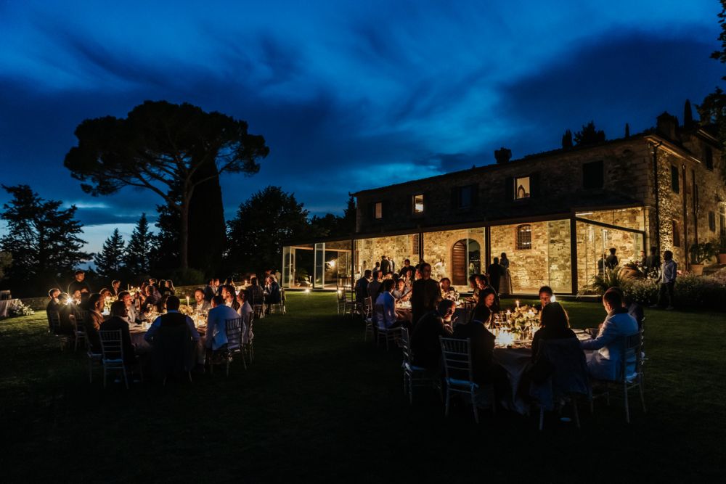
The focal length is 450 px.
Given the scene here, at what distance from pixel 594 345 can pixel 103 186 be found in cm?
2522

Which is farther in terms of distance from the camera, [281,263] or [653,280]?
[281,263]

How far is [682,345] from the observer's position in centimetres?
777

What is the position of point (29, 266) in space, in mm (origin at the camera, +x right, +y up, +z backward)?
(-16623, -1230, -22297)

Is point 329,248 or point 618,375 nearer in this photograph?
point 618,375

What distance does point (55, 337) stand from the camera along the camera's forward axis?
33.9 ft

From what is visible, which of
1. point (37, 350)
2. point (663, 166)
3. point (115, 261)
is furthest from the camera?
point (115, 261)

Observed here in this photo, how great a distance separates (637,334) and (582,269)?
584 inches

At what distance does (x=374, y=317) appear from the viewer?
8477 mm

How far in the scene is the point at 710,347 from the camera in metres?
7.54

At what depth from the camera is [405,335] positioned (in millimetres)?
5117

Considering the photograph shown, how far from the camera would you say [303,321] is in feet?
39.1

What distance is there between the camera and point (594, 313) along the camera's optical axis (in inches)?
464

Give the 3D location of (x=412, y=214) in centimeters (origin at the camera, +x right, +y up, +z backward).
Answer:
(276, 153, -2488)

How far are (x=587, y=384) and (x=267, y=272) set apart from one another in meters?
10.9

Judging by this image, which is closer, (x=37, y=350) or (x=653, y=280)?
(x=37, y=350)

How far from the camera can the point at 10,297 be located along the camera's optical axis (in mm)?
16891

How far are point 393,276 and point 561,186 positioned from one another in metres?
12.0

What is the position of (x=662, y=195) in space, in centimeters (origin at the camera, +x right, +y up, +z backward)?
(1189, 184, -1777)

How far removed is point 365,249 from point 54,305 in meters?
17.7

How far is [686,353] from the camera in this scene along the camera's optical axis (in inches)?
282

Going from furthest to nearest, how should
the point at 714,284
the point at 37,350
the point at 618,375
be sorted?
the point at 714,284 > the point at 37,350 > the point at 618,375

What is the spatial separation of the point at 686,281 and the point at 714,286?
641mm
